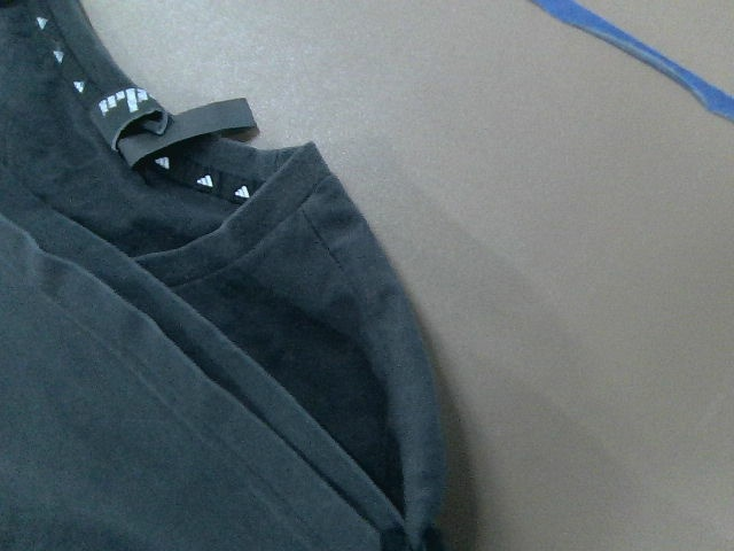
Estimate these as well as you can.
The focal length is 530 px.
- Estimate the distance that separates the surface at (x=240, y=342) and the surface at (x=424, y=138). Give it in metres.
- Approx. 0.108 metres.
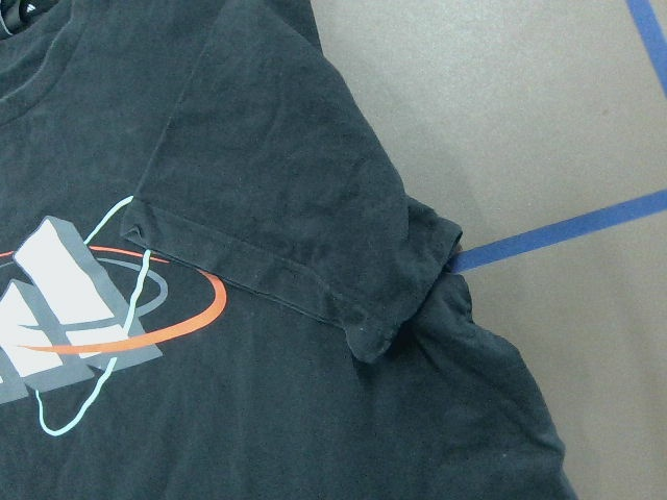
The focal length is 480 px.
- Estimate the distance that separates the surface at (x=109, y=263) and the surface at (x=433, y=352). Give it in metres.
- Approx. 0.211 metres.
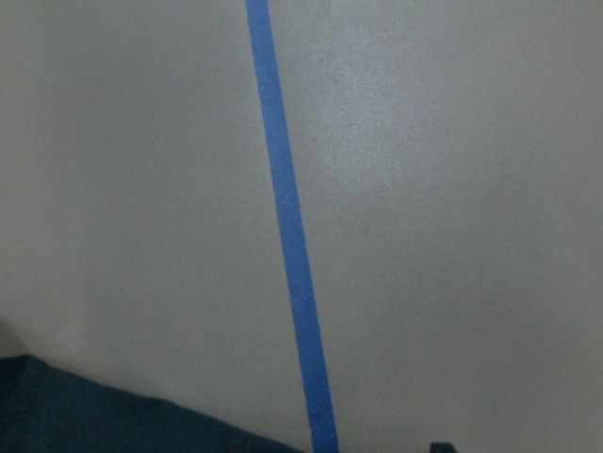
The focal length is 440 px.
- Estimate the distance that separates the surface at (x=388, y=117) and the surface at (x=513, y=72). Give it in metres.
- Approx. 0.059 metres.
